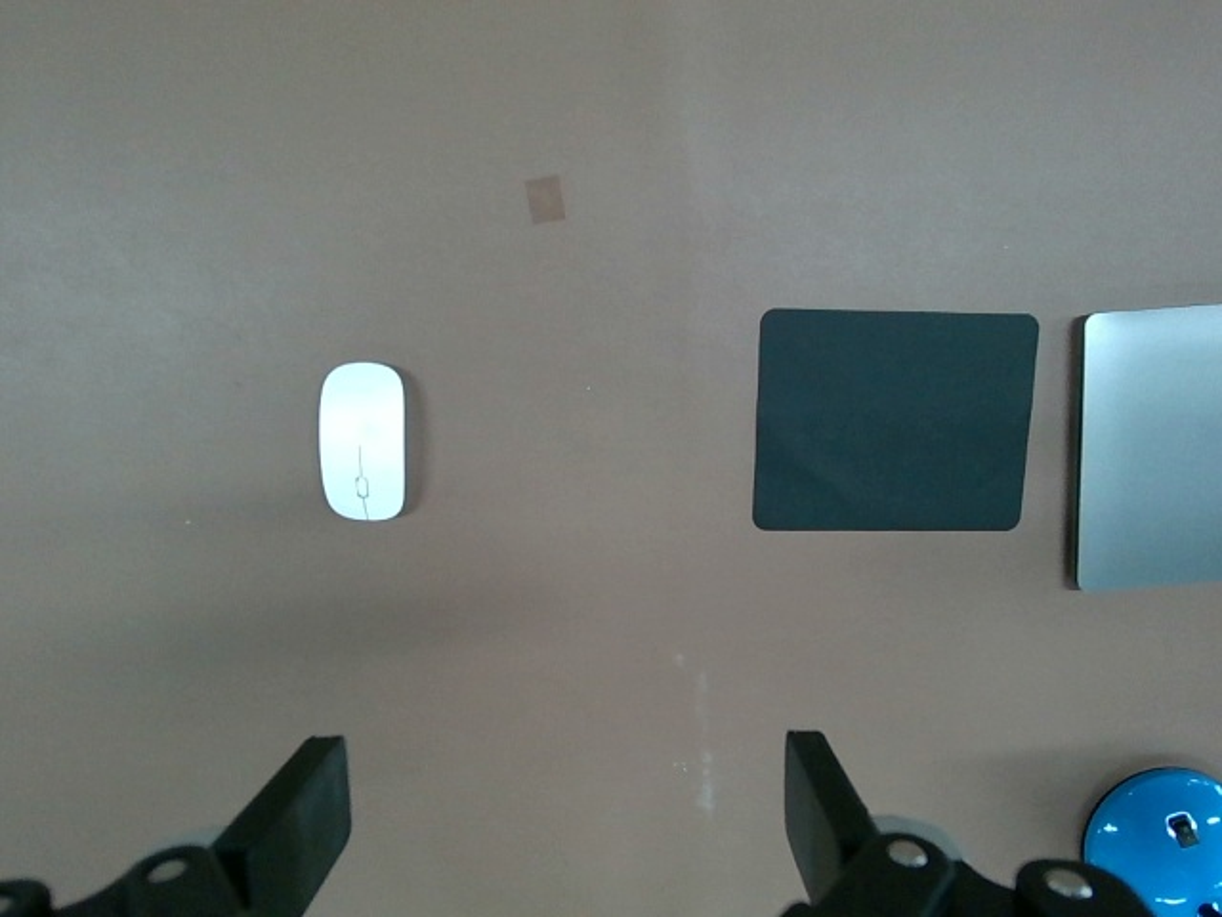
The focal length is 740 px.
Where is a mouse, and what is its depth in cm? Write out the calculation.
Position in the image: (363, 405)
Endpoints: (362, 363), (362, 520)
Size in the image = 520 - 363 = 157 px
Real size ≈ 11.1 cm
Distance from the camera = focal length · real size / size in the image = 740 · 11.1 / 157 = 52.3 cm
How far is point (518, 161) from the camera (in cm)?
50.3
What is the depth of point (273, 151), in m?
0.495
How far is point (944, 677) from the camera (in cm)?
58.3
